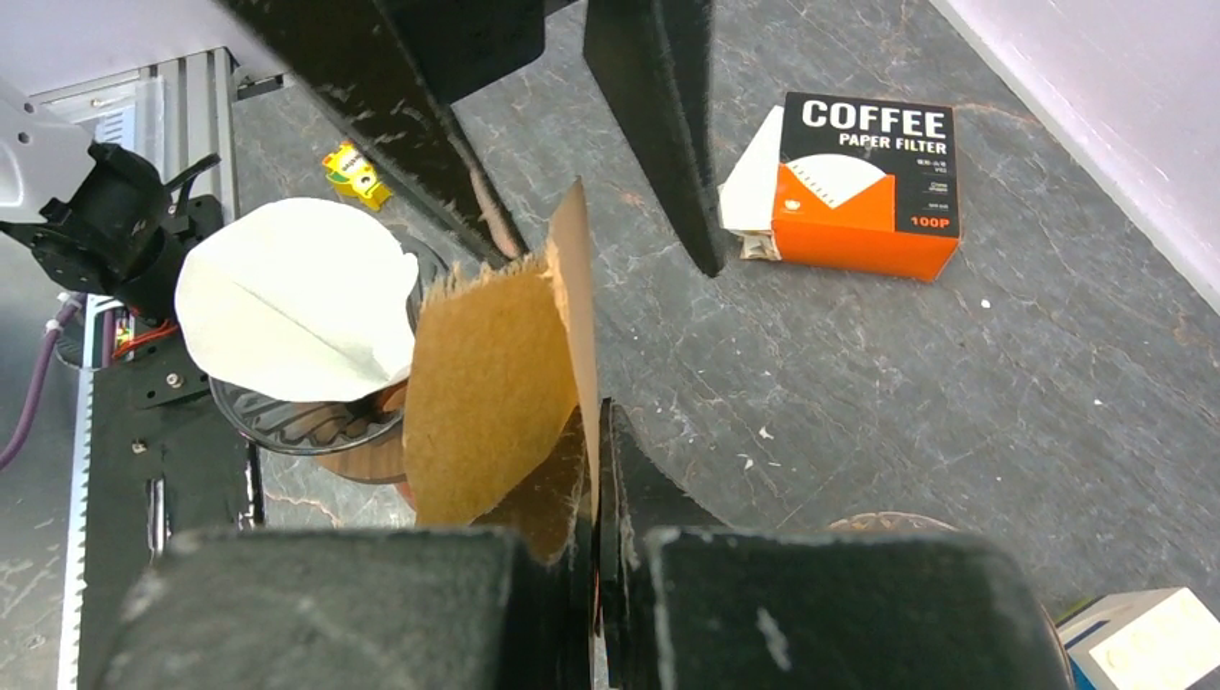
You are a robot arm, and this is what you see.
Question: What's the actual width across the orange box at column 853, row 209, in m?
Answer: Best guess: 0.16 m.

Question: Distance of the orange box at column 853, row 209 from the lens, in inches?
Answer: 18 in.

